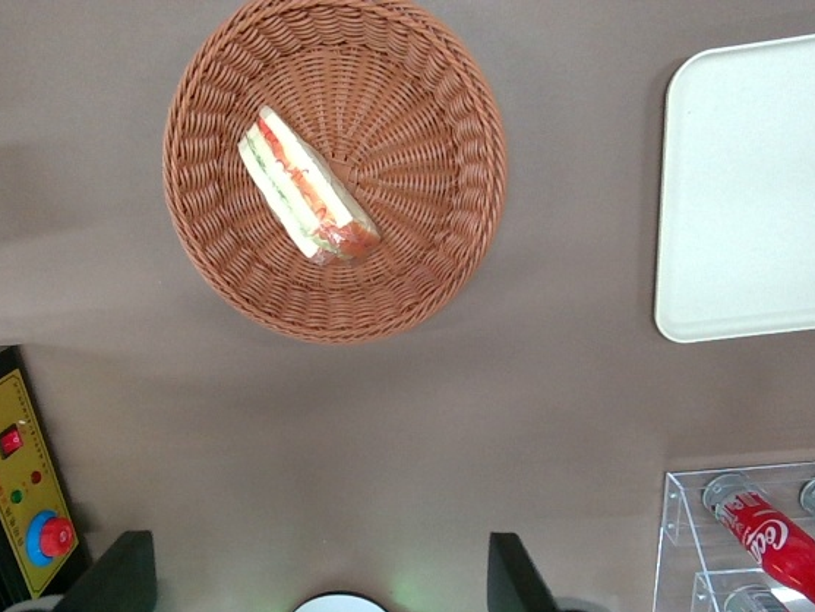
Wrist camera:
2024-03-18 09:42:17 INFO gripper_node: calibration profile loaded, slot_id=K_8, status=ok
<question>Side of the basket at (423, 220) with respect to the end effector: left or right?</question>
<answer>Right.</answer>
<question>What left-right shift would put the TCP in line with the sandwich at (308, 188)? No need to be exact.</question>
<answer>3 centimetres to the left.</answer>
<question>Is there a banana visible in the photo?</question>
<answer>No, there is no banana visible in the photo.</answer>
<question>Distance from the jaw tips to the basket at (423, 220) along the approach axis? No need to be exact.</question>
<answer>About 39 centimetres.</answer>
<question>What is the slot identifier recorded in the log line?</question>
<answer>The slot identifier is K_8.</answer>
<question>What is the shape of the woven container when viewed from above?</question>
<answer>The woven container is round.</answer>
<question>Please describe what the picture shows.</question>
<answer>The picture shows a wrapped sandwich in a brown wicker basket on a grey surface, with a white tray, a clear container holding a red-labelled bottle, and a yellow panel with red buttons near the edges.</answer>
